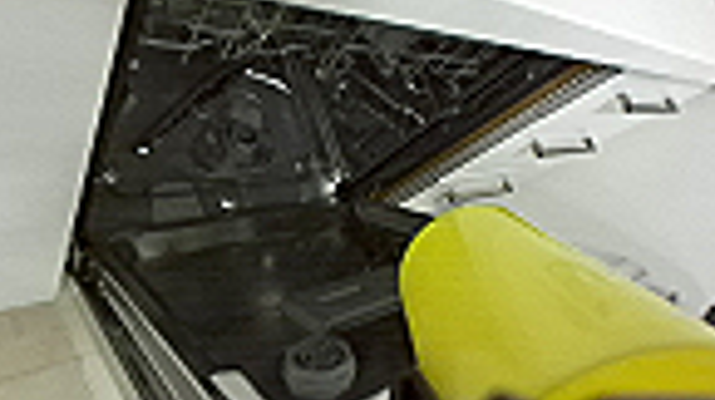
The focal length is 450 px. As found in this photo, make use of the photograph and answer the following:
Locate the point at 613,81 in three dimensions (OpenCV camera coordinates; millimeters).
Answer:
(415, -192, 726)

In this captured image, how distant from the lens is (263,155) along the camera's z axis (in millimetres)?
964

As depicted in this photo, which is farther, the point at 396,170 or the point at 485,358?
the point at 396,170

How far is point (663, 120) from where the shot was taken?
112.1cm

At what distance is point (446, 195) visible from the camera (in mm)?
1133

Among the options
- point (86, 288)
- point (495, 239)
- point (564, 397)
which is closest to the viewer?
point (564, 397)

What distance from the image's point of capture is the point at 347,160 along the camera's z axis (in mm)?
1067

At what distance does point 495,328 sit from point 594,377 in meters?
0.026

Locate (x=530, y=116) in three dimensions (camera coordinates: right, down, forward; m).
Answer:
(0.308, -0.150, 0.800)

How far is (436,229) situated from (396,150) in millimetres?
857

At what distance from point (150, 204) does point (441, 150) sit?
57.7cm

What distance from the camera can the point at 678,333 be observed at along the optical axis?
9.9cm

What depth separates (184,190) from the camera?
89.8 cm

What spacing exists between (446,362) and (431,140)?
2.818 ft

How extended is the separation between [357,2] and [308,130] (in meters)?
0.713

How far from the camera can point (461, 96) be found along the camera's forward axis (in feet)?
2.826

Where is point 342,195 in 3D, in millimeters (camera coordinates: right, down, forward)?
(-38, -13, 1135)

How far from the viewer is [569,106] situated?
769 mm

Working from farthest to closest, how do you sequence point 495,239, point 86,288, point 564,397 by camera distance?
point 86,288 → point 495,239 → point 564,397

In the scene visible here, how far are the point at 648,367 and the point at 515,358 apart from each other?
26 millimetres

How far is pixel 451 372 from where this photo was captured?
114 millimetres

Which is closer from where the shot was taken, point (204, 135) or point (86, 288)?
point (86, 288)

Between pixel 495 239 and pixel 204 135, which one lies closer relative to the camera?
pixel 495 239
